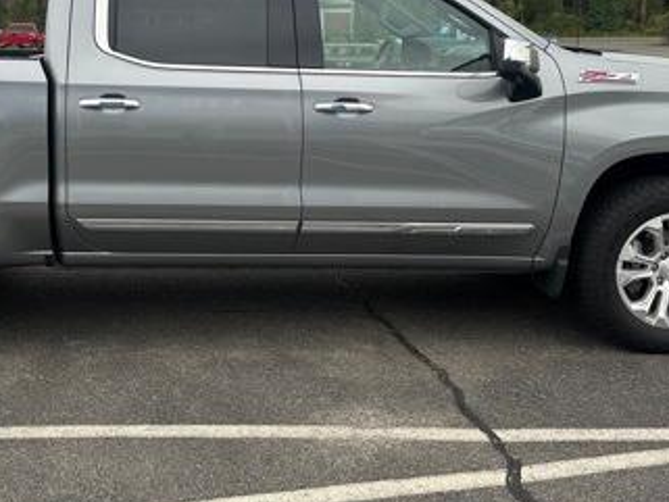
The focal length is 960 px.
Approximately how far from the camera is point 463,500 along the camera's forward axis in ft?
11.2

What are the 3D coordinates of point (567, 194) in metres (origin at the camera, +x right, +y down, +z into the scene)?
(1.08, -0.27, 4.66)

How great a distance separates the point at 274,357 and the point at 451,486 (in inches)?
55.5

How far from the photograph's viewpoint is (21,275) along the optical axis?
6.03 meters

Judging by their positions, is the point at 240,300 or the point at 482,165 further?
the point at 240,300

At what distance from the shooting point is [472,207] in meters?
4.60

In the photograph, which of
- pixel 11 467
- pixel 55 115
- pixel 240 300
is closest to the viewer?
pixel 11 467

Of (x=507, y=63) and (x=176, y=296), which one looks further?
(x=176, y=296)

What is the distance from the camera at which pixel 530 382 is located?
4.56 metres

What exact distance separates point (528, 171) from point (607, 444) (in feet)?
4.26

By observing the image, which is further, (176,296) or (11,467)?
(176,296)

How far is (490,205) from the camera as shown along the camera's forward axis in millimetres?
4615

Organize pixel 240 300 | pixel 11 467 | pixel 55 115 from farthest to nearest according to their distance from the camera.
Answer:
pixel 240 300 > pixel 55 115 > pixel 11 467

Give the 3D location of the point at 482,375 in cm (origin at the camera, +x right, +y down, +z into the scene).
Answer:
(66, 56, 461)

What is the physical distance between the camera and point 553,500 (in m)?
3.46

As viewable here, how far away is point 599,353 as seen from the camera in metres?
5.00

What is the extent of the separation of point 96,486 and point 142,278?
2.78 m

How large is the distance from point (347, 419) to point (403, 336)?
1.17 metres

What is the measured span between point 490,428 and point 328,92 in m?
1.60

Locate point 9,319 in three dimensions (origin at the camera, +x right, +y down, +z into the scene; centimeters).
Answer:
(-177, 38, 513)

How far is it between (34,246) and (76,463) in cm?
128

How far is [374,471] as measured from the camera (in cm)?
358

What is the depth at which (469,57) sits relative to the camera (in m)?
4.56
